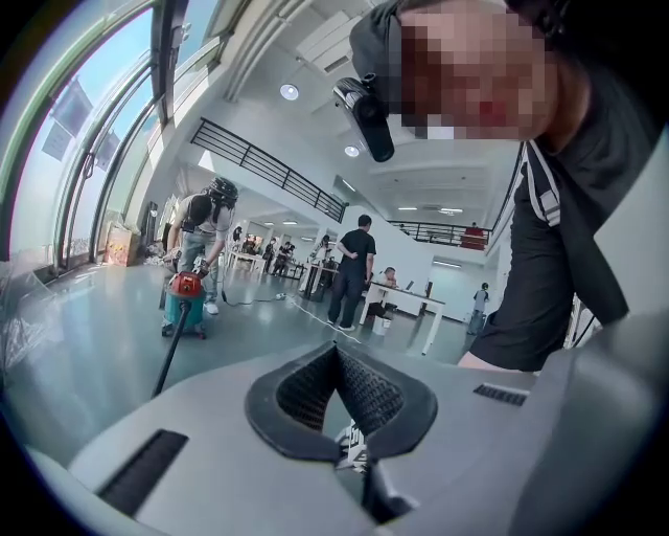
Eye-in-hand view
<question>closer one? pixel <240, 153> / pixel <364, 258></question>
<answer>pixel <364, 258></answer>
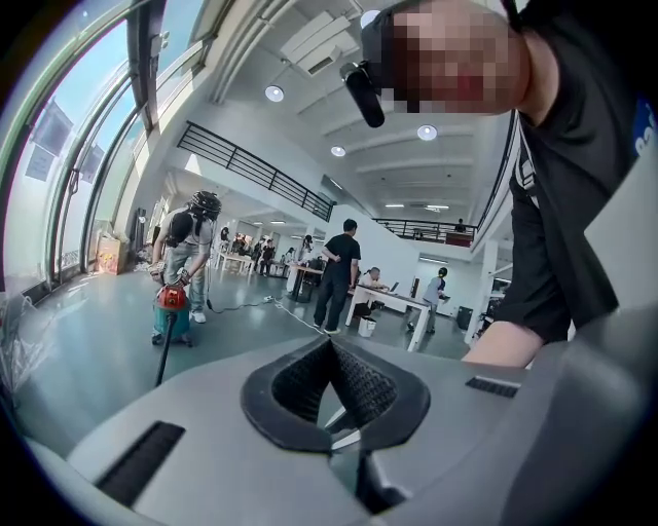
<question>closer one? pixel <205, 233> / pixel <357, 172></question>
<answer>pixel <205, 233></answer>
